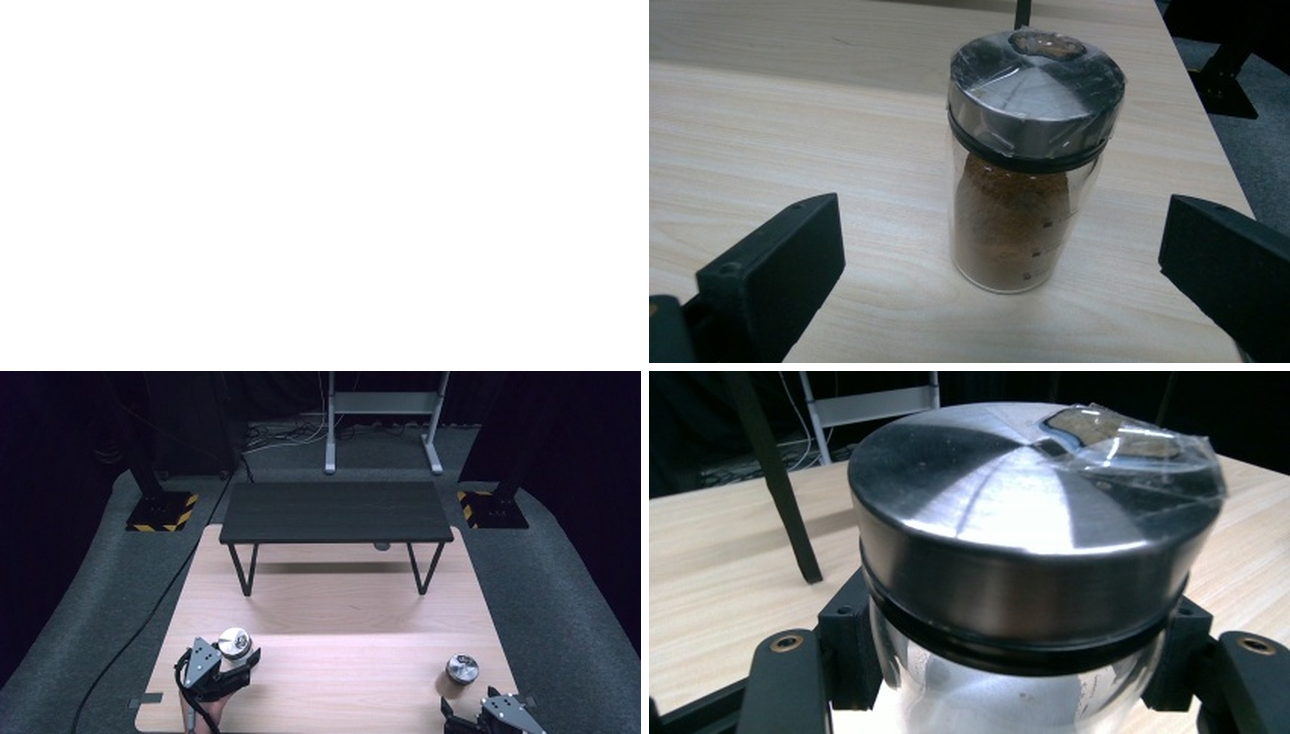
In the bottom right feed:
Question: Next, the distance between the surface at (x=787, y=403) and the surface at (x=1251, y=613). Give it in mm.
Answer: Around 2295 millimeters

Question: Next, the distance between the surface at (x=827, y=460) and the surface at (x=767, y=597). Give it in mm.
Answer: Around 1868 millimeters

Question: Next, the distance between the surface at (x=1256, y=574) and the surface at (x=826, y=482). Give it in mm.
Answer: Around 508 millimeters

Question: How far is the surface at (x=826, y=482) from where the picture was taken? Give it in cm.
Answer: Around 45.9 centimeters

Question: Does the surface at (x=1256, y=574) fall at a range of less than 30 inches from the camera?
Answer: Yes

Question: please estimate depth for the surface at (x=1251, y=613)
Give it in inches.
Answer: Around 10.5 inches

